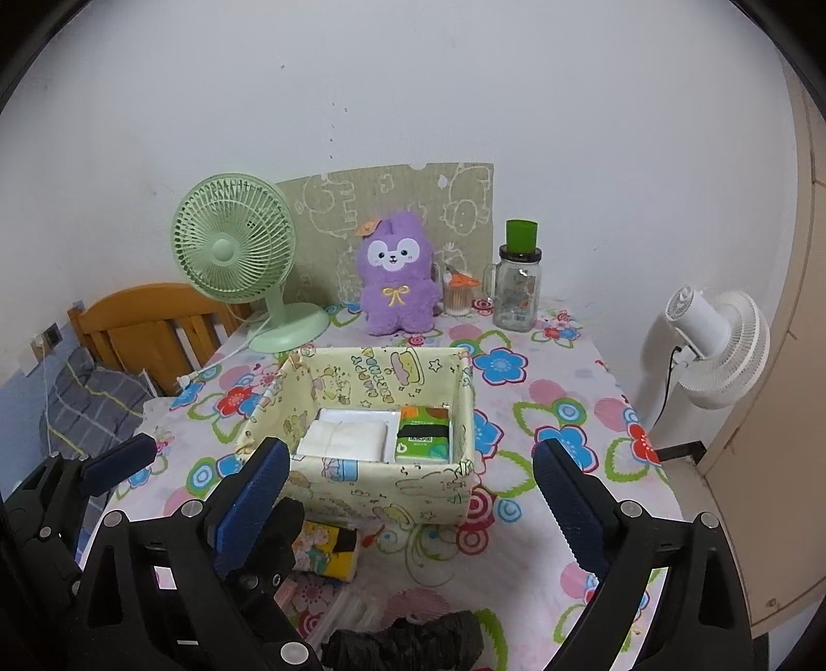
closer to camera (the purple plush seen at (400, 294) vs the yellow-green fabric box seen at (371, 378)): The yellow-green fabric box.
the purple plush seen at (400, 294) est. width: 12.3 cm.
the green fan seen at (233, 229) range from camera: 37.8 cm.
